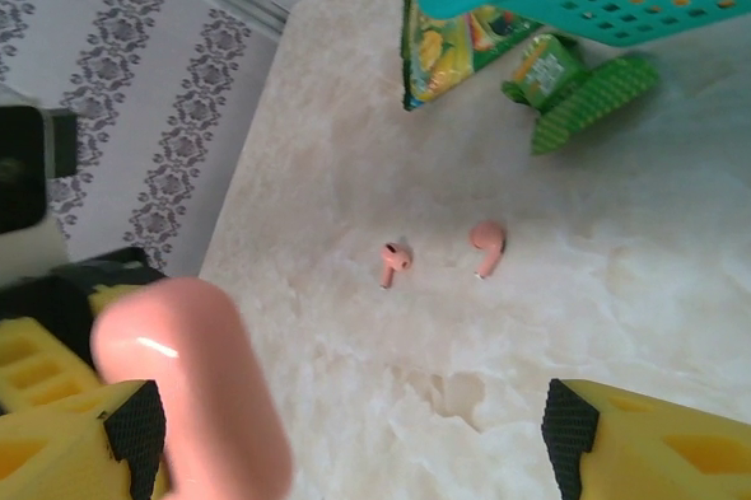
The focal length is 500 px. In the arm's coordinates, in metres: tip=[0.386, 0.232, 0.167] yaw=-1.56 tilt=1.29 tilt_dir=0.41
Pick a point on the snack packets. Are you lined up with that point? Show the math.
Snack packets: at (461, 47)
Going straight down, the gripper lands at: (718, 479)
Gap right in the picture ≈ -0.043 m
Gap up in the picture ≈ 0.265 m
Picture right, in the arm's axes = (cos(yaw), sin(yaw)) = (cos(-1.56), sin(-1.56)) = (0.011, -1.000)
Picture up, in the arm's axes = (-sin(yaw), cos(yaw)) = (1.000, 0.011)
Move = gap right × picture right + gap up × picture up = -0.043 × (0.011, -1.000) + 0.265 × (1.000, 0.011) = (0.265, 0.046) m
Goal = tip + move = (0.386, 0.232) + (0.265, 0.046) = (0.651, 0.278) m
Length of the move = √(0.265² + 0.046²) = 0.269 m
Lined up (within 0.02 m)? 0.269 ≥ 0.02, so no
